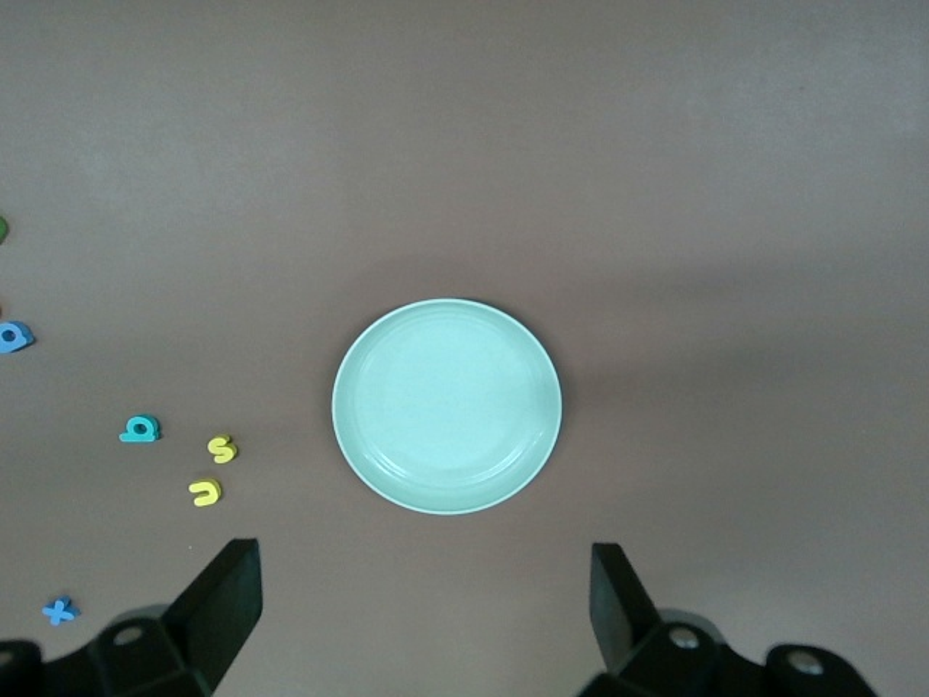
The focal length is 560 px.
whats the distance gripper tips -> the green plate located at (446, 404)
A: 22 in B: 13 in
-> B
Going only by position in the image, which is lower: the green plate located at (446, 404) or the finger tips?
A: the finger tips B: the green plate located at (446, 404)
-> A
